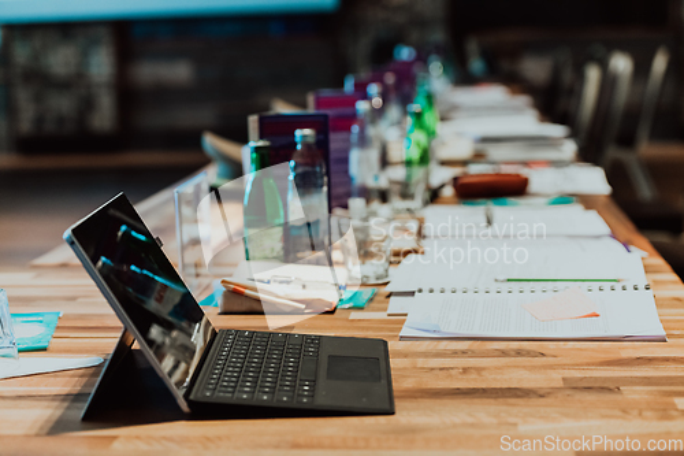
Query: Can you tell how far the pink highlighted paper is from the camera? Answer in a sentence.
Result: In this image, the depth of the pink highlighted paper is roughly 4.3ft.
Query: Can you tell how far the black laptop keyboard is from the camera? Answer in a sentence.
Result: In this image, the depth of the black laptop keyboard is roughly 3.8ft.
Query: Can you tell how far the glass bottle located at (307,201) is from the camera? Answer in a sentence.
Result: In this image, the depth of the glass bottle located at (307,201) is roughly 5.0ft.
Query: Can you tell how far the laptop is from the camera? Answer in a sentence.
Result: In this image, the depth of the laptop is roughly 3.9ft.
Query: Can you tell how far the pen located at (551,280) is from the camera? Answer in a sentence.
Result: In this image, the depth of the pen located at (551,280) is roughly 4.6ft.
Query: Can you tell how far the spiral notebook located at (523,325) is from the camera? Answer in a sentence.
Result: In this image, the depth of the spiral notebook located at (523,325) is roughly 4.2ft.
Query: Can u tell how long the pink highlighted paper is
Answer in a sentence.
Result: At its longest, the pink highlighted paper measures roughly 0.3ft.
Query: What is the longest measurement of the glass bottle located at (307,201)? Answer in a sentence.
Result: A ruler laid along the glass bottle located at (307,201) would read about 0.6ft.
